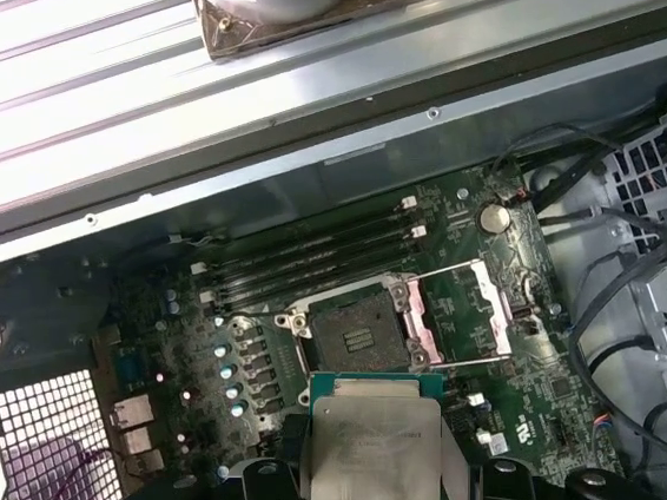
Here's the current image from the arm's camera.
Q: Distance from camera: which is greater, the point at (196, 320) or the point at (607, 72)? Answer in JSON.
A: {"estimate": "point at (196, 320)"}
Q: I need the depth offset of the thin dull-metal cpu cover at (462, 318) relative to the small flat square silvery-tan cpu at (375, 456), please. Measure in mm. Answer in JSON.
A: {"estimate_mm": 164}
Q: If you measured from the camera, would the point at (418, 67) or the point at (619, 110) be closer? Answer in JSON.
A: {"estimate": "point at (619, 110)"}
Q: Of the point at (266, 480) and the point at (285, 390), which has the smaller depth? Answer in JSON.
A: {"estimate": "point at (266, 480)"}
